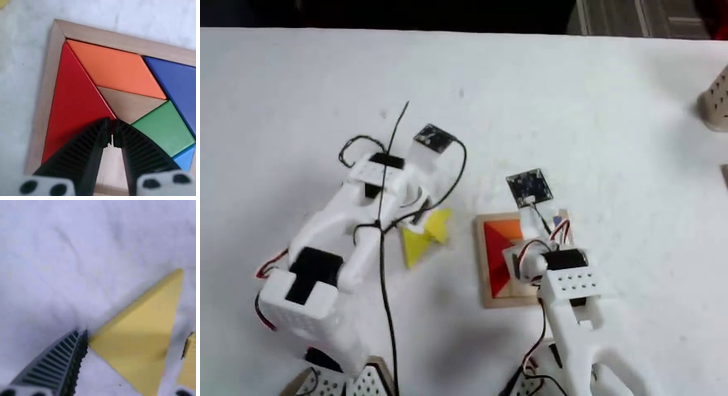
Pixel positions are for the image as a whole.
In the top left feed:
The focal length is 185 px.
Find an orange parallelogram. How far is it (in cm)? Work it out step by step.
Position in the image: (115, 69)
Endpoints: (112, 89), (120, 51)
Span in the image = sqrt((120 - 112)^2 + (89 - 51)^2) = 39 px
Actual span: about 2.5 cm
Depth = focal length * actual span / span in the image = 185 * 2.5 / 39 = 11.9 cm
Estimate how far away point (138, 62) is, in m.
0.121
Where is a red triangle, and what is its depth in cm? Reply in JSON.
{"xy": [74, 100], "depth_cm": 12.4}
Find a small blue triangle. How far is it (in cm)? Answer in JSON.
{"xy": [185, 158], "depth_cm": 12.9}
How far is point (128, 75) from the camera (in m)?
0.121
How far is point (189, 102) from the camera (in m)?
0.124
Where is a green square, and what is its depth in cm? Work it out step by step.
Position in the image: (164, 128)
Endpoints: (150, 112), (177, 154)
Span in the image = sqrt((177 - 150)^2 + (154 - 112)^2) = 50 px
Actual span: about 3.5 cm
Depth = focal length * actual span / span in the image = 185 * 3.5 / 50 = 12.9 cm
